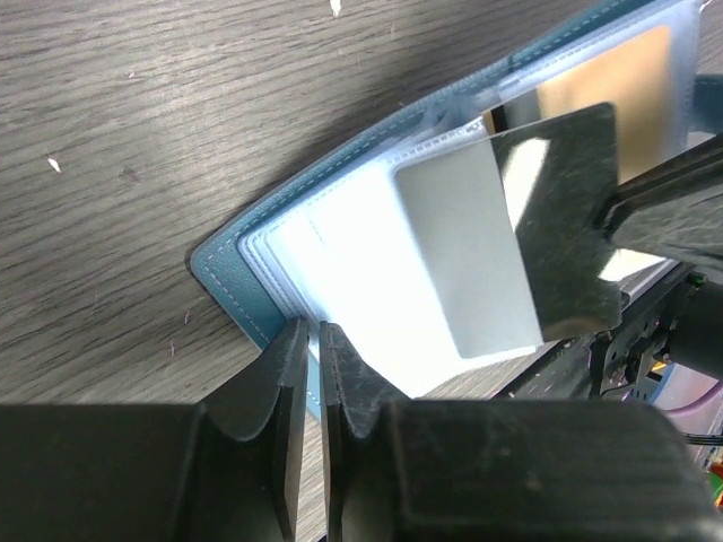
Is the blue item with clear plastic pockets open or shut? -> Open
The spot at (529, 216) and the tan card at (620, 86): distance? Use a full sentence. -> In the real scene, the spot at (529, 216) and the tan card at (620, 86) are separated by 4 cm, point to point.
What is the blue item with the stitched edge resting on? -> The blue item with the stitched edge is resting on a wood-grain surface.
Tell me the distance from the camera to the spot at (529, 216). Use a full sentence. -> The estimated depth of the spot at (529, 216) from the camera is 14 cm.
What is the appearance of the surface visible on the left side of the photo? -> Greyish-brown wood grain
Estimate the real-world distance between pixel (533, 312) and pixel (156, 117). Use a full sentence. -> As the crow flies, pixel (533, 312) to pixel (156, 117) is 12 cm.
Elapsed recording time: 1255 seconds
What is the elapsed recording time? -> The elapsed recording time is 1255 seconds.
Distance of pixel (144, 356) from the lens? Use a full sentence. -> The camera sees pixel (144, 356) at a depth of 12 cm.
